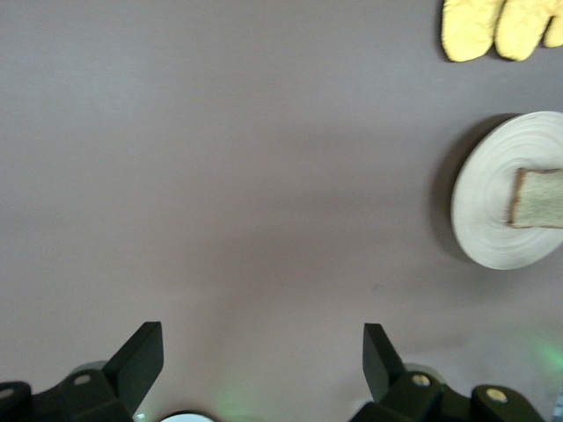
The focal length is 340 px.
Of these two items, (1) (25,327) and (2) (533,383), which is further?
(2) (533,383)

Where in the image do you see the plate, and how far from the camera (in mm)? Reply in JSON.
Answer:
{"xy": [480, 207], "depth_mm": 637}

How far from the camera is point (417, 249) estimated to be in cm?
66.1

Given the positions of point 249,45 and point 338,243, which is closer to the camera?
point 249,45

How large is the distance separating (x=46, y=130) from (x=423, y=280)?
70.0 centimetres

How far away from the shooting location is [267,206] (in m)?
0.575

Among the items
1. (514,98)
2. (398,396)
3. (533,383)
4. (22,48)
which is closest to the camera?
(398,396)

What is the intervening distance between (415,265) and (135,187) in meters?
0.530

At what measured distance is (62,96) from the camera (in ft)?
1.540

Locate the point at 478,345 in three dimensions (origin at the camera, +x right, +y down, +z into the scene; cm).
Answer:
(44.6, 29.8, 77.4)

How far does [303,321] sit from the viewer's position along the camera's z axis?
661mm

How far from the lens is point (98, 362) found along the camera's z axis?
594 mm

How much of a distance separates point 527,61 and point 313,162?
0.413m

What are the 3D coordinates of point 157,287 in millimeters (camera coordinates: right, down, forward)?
(-218, 123, 581)

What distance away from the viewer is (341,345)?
2.287 ft

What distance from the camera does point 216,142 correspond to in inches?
20.78

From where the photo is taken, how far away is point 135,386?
0.124 metres

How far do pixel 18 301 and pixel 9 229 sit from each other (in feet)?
0.412
